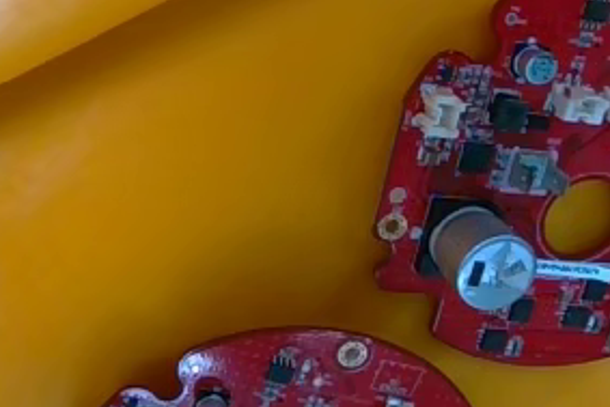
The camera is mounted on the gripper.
If the camera stays put, does the silver cylindrical component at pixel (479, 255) need to go right or left to end up horizontally centred?
A: right B: left

B: left

Based on the image, is the silver cylindrical component more than 0.98 cm across?
A: No B: Yes

B: Yes

